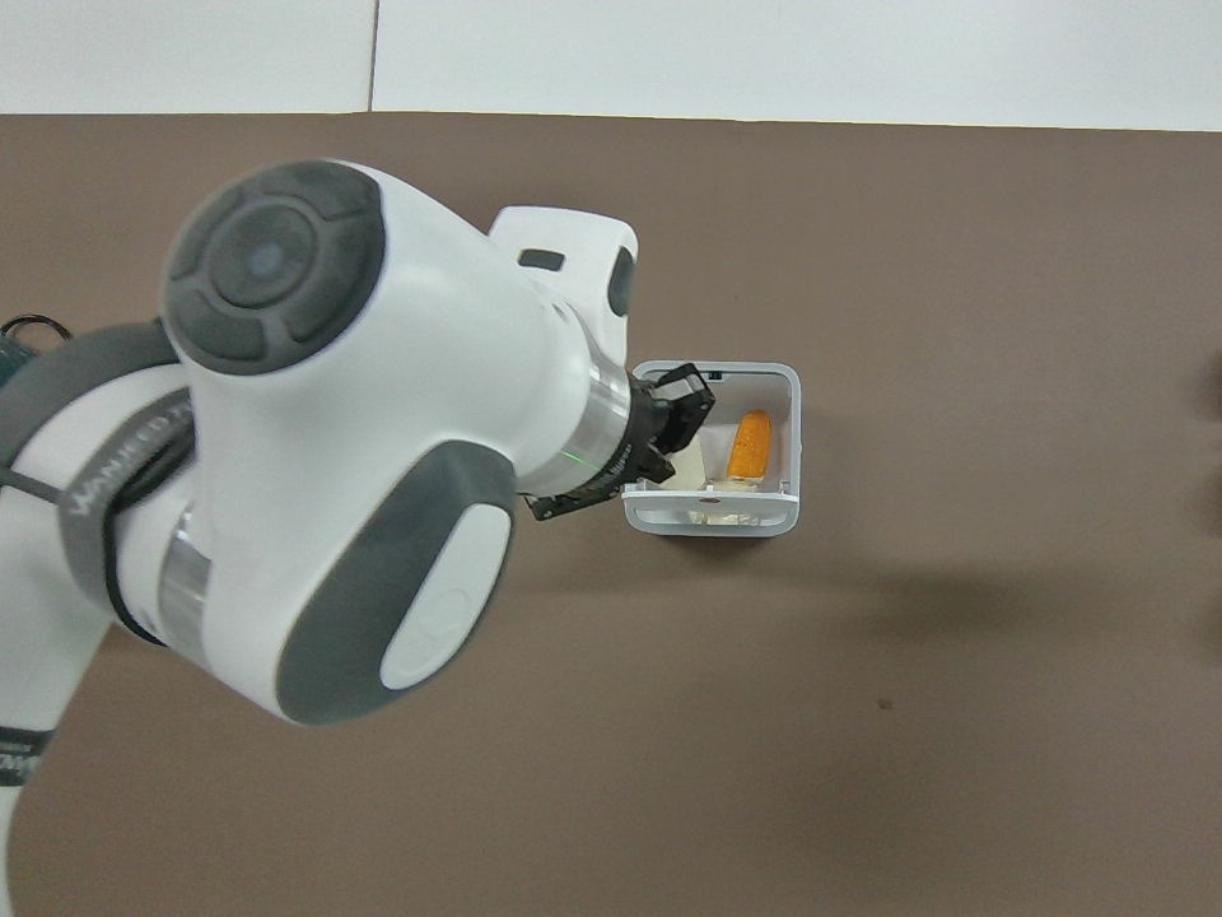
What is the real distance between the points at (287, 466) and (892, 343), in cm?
71.7
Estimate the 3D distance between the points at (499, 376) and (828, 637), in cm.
62.3
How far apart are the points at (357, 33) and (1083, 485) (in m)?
0.906
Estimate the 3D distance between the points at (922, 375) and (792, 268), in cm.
17.5
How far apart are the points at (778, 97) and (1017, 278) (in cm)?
32.0
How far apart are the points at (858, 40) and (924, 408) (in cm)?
41.5
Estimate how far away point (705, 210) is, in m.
0.922
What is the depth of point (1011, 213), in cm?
92.4
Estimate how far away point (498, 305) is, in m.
0.290
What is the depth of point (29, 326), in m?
0.892
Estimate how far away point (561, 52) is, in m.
0.941
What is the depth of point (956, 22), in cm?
96.0
